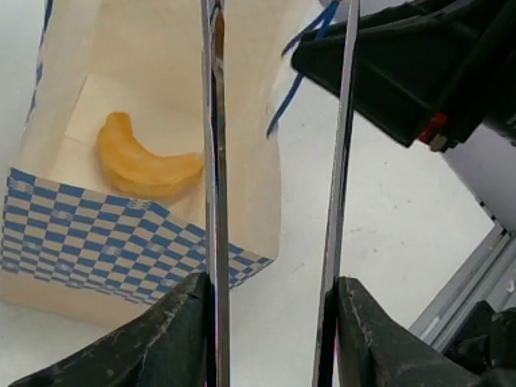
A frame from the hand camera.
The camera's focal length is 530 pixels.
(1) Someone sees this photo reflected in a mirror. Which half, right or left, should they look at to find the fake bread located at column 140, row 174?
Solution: right
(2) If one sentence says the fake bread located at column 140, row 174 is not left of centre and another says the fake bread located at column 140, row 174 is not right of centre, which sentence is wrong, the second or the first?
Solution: the first
